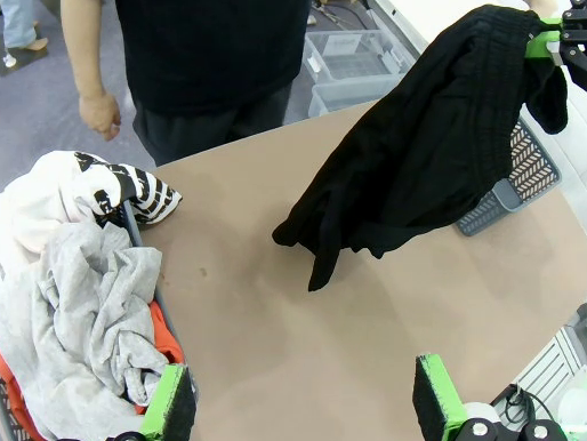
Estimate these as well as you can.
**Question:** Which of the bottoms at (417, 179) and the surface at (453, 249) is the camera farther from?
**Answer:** The surface at (453, 249) is deeper.

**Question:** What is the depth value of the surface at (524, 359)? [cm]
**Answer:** Approximately 63.7 cm.

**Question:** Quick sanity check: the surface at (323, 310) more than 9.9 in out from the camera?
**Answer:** Yes.

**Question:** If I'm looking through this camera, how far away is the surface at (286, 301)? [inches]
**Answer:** Depth: 23.1 in.

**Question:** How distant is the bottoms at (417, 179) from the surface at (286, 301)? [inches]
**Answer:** 12.4 in or so.

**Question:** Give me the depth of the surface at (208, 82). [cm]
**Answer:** 72.5 cm, roughly.

